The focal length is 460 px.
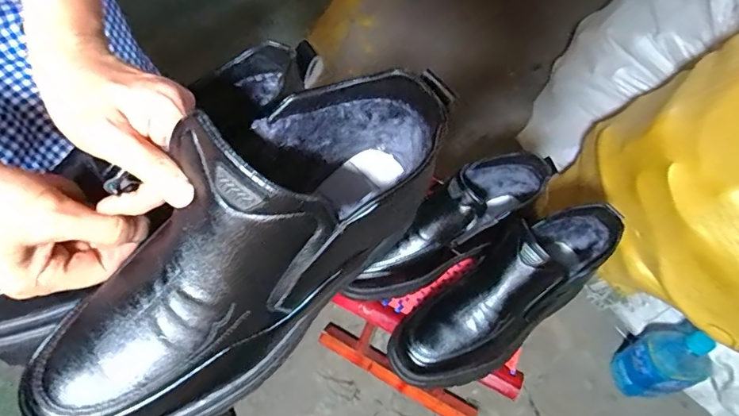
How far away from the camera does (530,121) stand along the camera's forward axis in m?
1.19

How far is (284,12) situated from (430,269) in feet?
4.26

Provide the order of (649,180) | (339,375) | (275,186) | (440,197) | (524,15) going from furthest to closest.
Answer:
1. (524,15)
2. (339,375)
3. (649,180)
4. (440,197)
5. (275,186)

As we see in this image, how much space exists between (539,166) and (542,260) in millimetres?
133

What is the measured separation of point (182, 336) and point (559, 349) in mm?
813

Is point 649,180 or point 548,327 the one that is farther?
point 548,327

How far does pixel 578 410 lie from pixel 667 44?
2.374ft

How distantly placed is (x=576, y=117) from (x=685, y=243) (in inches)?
20.10

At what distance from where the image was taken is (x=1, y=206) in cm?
22.5

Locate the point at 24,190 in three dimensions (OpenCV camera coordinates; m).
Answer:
(-0.174, -0.009, 0.231)

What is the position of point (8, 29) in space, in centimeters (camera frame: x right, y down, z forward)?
(-28.9, -14.2, 36.5)

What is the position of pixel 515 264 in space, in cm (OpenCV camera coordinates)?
(16.3, 6.3, 50.8)

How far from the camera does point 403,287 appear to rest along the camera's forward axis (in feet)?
2.00

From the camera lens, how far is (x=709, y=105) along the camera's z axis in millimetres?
614

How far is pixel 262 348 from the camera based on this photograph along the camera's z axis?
0.31 meters

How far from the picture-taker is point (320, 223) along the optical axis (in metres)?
0.24

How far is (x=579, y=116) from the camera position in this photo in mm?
1039

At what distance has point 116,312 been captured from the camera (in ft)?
0.86

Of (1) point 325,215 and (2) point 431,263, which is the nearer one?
(1) point 325,215

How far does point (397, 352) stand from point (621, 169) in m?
0.45

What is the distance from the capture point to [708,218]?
1.864ft

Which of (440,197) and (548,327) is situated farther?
(548,327)

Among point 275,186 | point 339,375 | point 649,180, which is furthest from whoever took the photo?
point 339,375
